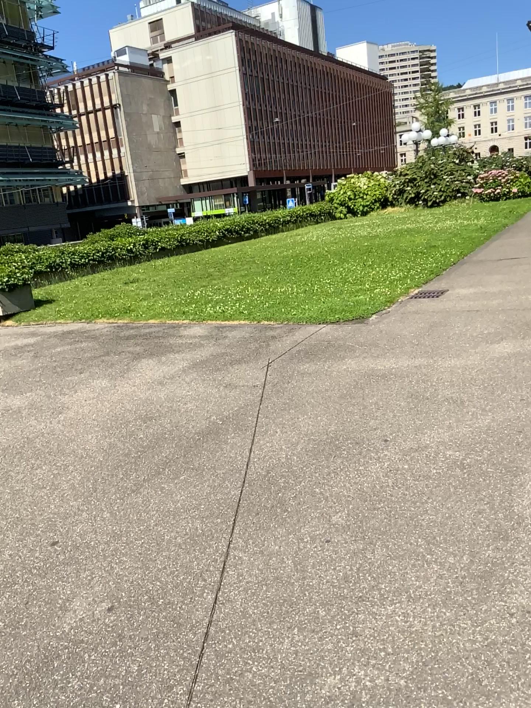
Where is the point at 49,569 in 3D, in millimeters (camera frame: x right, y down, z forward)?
(-921, 960, 2523)

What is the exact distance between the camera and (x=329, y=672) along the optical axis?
179 cm

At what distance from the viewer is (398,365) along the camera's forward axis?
4.68 metres

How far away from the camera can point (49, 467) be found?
11.6ft

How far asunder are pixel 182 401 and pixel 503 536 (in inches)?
105

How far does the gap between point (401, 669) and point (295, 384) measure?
2830 millimetres

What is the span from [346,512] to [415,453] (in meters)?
0.66

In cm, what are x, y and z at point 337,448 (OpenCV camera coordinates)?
(41, 57, 330)

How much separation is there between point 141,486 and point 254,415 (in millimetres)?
1046

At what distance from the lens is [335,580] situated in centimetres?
220

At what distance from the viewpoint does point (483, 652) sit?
179 centimetres

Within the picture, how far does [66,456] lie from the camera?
12.0 ft

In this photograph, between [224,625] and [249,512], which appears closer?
[224,625]

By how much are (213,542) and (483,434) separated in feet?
5.30

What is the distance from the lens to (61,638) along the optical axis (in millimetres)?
2109

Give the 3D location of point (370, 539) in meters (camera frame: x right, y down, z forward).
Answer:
(0.44, 0.80, 2.42)

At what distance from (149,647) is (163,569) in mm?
423

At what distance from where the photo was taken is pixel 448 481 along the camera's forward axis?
9.12 feet

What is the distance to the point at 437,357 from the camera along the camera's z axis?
187 inches
